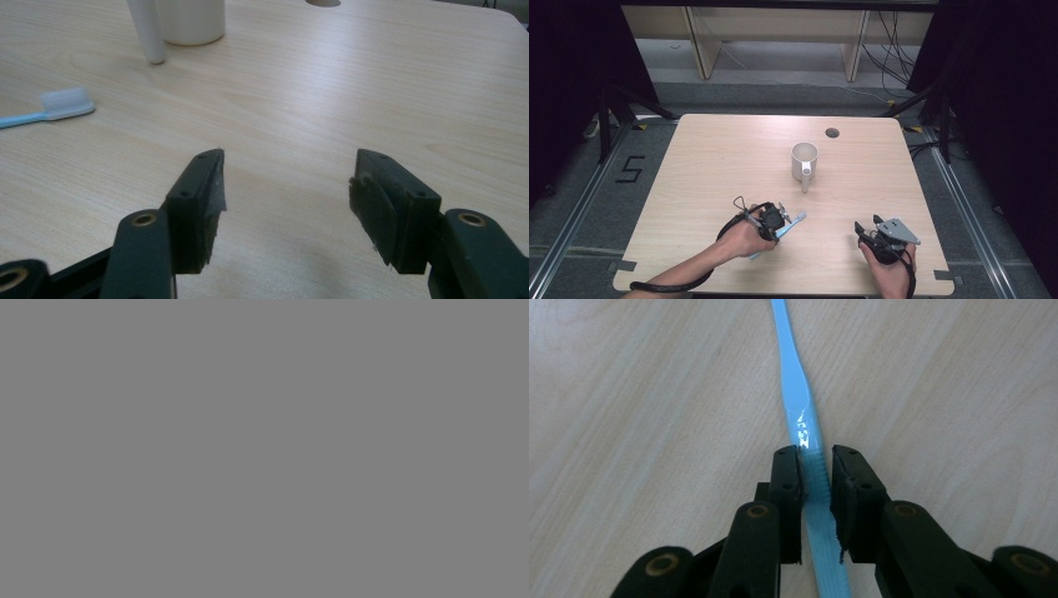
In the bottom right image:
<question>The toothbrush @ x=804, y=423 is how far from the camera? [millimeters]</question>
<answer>Around 103 millimeters.</answer>
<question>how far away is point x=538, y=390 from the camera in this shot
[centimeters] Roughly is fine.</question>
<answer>Maybe 12 centimeters.</answer>
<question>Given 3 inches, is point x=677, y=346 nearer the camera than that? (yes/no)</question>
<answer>no</answer>
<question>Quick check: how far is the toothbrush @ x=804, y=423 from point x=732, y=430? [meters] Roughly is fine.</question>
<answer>Approximately 0.03 meters.</answer>
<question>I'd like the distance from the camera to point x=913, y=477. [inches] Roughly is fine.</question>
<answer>I'd estimate 4 inches.</answer>
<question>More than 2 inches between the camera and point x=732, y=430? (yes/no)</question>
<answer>yes</answer>
